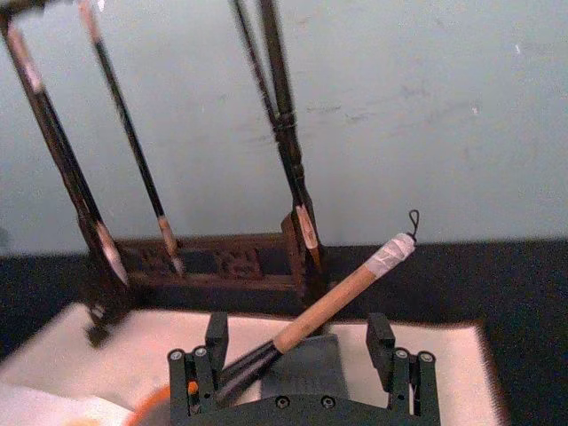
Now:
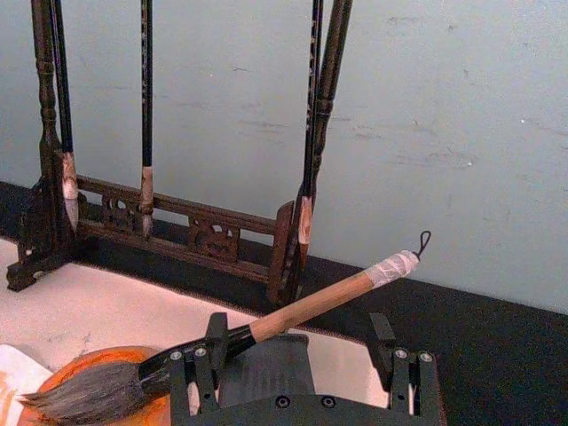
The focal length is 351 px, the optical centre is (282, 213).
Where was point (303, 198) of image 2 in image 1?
[296, 207]
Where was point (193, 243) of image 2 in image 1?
[222, 271]
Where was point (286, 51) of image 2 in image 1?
hidden
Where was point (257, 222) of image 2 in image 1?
[267, 238]
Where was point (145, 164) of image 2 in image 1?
[158, 216]
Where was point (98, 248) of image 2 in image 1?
[154, 292]
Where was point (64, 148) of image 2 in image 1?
[95, 220]
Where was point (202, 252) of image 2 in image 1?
[232, 276]
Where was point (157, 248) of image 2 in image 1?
[196, 283]
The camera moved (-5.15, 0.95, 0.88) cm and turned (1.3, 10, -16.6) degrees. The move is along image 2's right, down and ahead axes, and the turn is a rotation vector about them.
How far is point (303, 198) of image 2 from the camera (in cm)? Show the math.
In image 1: (296, 207)
Lens distortion: small
Corrected for the turn = (296, 207) rotated by (-1.3, -10, 16.6) degrees = (235, 210)
Shift in x = 235 - 303 = -68 px
Pixels from centre = 235 - 282 = -47 px
Depth = (focal length · move right - pixels from centre · move ahead) / shift = (351 · (-5.15) - (-47) · 0.88) / (-68) = (-1807.65 - (-41.36)) / (-68) = -1766.29 / (-68) = 26.0 cm
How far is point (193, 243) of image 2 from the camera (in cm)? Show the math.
In image 1: (222, 271)
Lens distortion: small
Corrected for the turn = (222, 271) rotated by (-1.3, -10, 16.6) degrees = (140, 252)
Shift in x = 140 - 193 = -53 px
Pixels from centre = 140 - 282 = -142 px
Depth = (focal length · move right - pixels from centre · move ahead) / shift = (351 · (-5.15) - (-142) · 0.88) / (-53) = (-1807.65 - (-124.96)) / (-53) = -1682.69 / (-53) = 31.7 cm
